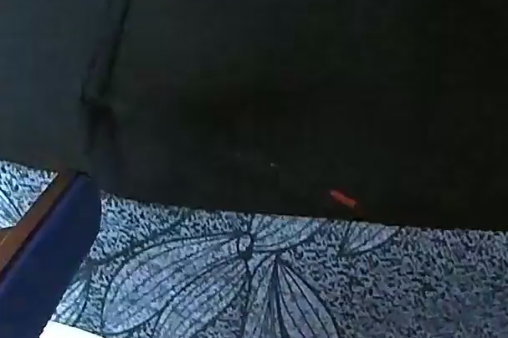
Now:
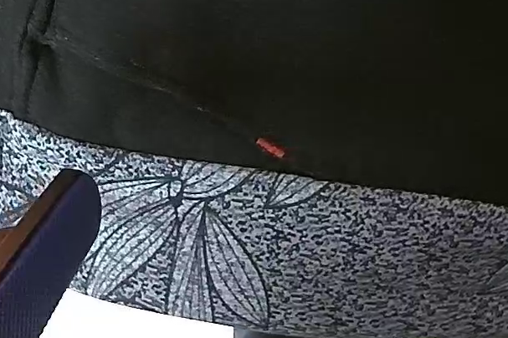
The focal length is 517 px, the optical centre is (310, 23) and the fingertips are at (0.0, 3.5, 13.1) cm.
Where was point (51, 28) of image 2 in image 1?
[111, 88]
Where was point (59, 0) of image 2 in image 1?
[121, 60]
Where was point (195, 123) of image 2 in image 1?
[264, 178]
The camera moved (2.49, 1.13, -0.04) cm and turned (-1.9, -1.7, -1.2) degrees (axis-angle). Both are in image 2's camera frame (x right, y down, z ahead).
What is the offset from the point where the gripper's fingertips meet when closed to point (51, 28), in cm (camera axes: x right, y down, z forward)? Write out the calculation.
In image 1: (111, 88)
Lens distortion: too large to triangulate
Estimated depth ≈ 13.6 cm
Right of the camera ≈ -7.5 cm
Down from the camera ≈ 0.1 cm
Offset = (right, down, depth) - fingertips = (-7.5, 0.1, 13.6) - (0.0, 3.5, 13.1) = (-7.5, -3.4, 0.5) cm
If I closed now, would that point be between the fingertips? no
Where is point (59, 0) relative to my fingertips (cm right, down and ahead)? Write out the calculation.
In image 1: (121, 60)
Lens distortion: too large to triangulate
Estimated depth ≈ 13.7 cm
Right of the camera ≈ -7.3 cm
Down from the camera ≈ -0.7 cm
Offset = (right, down, depth) - fingertips = (-7.3, -0.7, 13.7) - (0.0, 3.5, 13.1) = (-7.3, -4.2, 0.6) cm
If I closed now, would that point be between the fingertips? no
